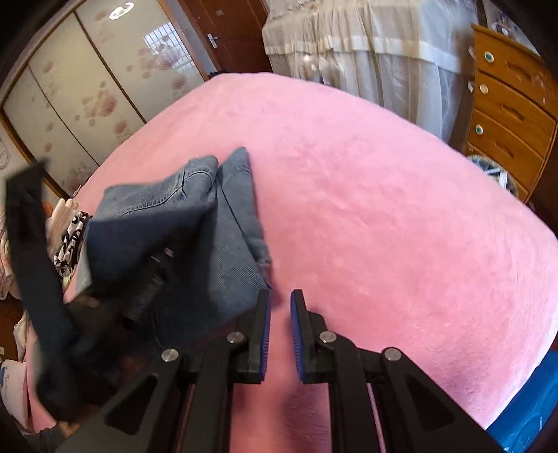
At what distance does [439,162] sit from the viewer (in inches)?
6.34

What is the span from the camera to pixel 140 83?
4.005 feet

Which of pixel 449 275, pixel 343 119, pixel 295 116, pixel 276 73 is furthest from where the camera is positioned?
pixel 276 73

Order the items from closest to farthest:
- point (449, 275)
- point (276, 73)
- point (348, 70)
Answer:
point (449, 275), point (348, 70), point (276, 73)

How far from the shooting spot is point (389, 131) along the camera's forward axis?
0.683 ft

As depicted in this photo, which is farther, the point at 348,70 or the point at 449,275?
the point at 348,70

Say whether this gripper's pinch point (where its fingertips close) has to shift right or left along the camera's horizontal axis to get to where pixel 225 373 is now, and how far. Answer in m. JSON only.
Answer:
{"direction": "left", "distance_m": 0.019}

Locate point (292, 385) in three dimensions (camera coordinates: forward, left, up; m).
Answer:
(0.114, -0.009, -0.094)

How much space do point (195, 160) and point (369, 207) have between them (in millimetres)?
218

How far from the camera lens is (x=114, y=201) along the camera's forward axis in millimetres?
285

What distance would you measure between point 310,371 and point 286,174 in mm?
195

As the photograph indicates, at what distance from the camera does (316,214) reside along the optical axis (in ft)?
0.584

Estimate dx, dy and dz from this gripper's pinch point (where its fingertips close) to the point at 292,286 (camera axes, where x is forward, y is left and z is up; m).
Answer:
(0.023, -0.008, 0.003)

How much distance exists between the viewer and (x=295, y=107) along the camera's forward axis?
30.9 cm

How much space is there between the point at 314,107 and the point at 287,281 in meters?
0.281

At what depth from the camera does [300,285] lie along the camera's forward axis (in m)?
0.150

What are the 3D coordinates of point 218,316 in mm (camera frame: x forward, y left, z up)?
(144, 45, -56)

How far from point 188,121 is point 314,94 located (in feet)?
1.298

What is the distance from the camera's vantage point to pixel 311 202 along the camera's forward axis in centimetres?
18.7

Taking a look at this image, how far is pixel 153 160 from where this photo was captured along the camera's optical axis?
17.69 inches

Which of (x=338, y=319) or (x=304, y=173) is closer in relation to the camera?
(x=338, y=319)

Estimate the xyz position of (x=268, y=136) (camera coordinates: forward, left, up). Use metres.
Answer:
(0.279, 0.016, 0.147)

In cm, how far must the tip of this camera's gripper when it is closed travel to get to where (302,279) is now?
2.9

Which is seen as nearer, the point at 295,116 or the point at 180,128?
the point at 295,116

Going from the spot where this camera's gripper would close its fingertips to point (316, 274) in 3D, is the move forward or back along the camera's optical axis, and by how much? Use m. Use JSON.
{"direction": "forward", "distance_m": 0.021}

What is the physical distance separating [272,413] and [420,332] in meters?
0.108

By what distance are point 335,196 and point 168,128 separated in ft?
2.282
